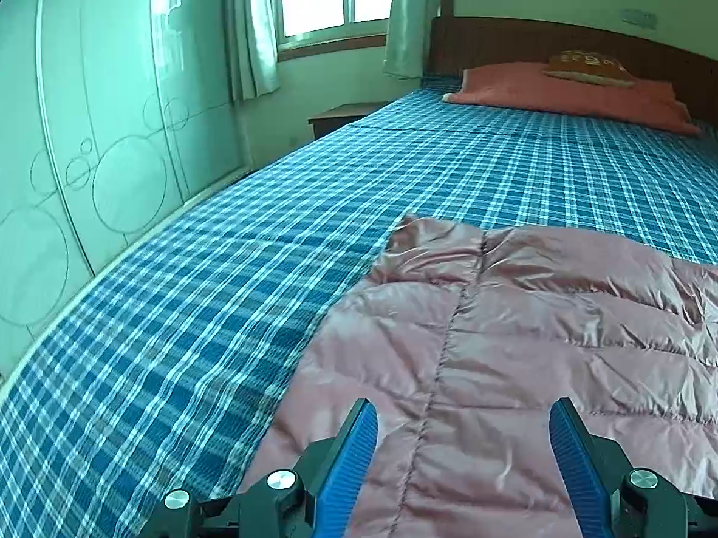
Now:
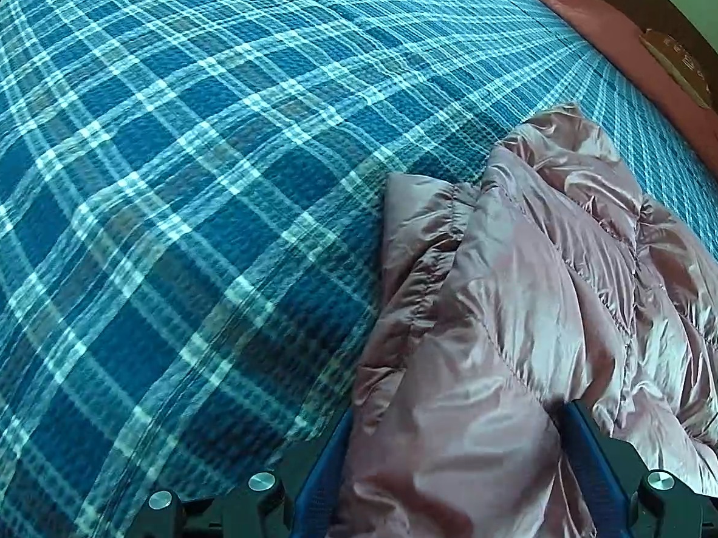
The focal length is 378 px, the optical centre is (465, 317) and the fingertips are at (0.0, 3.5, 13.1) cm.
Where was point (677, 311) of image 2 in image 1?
[529, 291]
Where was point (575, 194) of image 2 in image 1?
[411, 276]
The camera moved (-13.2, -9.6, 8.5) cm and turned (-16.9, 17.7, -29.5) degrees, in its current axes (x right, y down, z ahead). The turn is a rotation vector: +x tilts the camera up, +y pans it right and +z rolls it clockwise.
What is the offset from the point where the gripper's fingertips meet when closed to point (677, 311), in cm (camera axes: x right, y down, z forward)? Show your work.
In image 1: (529, 291)
Lens distortion: too large to triangulate
Estimated depth ≈ 19.8 cm
Right of the camera ≈ 12.6 cm
Down from the camera ≈ -0.4 cm
Offset = (right, down, depth) - fingertips = (12.6, -0.4, 19.8) - (0.0, 3.5, 13.1) = (12.6, -3.9, 6.7) cm
Between the fingers? no
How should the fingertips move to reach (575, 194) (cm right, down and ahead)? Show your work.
In image 1: (411, 276)
Lens distortion: small
Without the rotation = (411, 276) rotated by (16.9, -17.7, 29.5) degrees = (341, 91)
Shift in x = 341 - 575 = -234 px
Pixels from centre = 341 - 465 = -124 px
Depth = (focal length * move right - pixels from centre * move ahead) / shift = (378 * (-13.2) - (-124) * 8.5) / (-234) = (-4989.6 - (-1054)) / (-234) = -3935.6 / (-234) = 16.8 cm
Right of the camera ≈ 5.3 cm
Down from the camera ≈ -5.8 cm
Offset = (right, down, depth) - fingertips = (5.3, -5.8, 16.8) - (0.0, 3.5, 13.1) = (5.3, -9.3, 3.7) cm
Between the fingers? no
